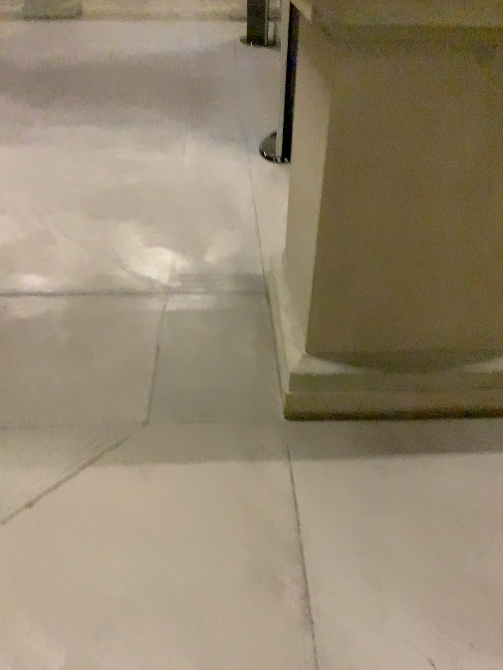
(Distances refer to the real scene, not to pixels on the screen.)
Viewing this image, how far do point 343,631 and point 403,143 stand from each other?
1251mm

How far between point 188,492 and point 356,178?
1046 mm

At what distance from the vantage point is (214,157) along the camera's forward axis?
13.6 feet

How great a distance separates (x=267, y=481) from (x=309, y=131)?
112 cm

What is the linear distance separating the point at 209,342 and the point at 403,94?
1.25 m

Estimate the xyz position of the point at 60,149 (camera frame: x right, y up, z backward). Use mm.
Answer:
(-1490, 1401, -4359)

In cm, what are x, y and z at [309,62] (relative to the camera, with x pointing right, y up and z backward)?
(17, 78, -164)

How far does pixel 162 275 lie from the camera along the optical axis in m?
2.76

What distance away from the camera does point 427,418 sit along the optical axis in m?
1.98

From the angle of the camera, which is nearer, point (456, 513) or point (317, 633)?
point (317, 633)

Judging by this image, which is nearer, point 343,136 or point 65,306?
point 343,136

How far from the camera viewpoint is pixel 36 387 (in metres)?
2.06

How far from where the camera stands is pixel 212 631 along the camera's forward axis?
1.37 metres

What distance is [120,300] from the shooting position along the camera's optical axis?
101 inches

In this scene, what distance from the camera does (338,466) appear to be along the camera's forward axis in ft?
5.93

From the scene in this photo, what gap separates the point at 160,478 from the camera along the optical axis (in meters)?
1.74

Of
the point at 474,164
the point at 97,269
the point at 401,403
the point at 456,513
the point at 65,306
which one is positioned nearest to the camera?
the point at 474,164

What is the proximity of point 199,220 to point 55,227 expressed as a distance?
0.82 m

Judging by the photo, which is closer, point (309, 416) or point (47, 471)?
point (47, 471)

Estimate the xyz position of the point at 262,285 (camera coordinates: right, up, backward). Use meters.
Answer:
(0.06, 0.21, -2.73)

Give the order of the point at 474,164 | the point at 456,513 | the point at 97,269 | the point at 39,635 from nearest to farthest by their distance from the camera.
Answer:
1. the point at 39,635
2. the point at 474,164
3. the point at 456,513
4. the point at 97,269

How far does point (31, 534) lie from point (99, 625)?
0.36 meters

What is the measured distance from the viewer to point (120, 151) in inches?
169
